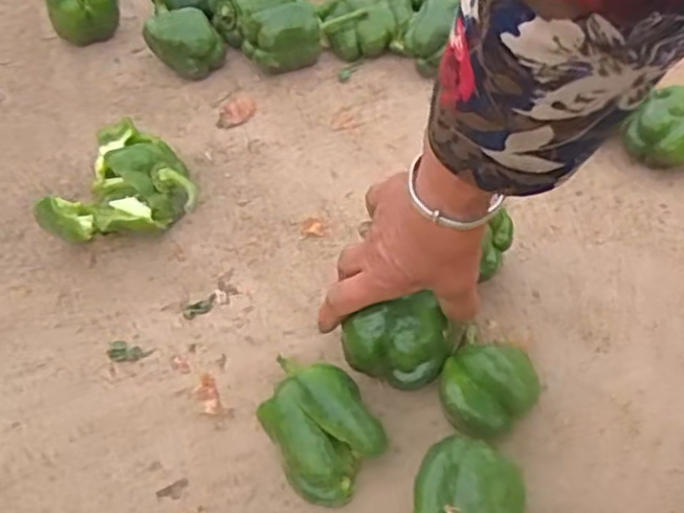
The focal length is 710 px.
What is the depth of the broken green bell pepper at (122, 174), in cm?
59.7
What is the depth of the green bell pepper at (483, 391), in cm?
46.6
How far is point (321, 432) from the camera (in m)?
0.435
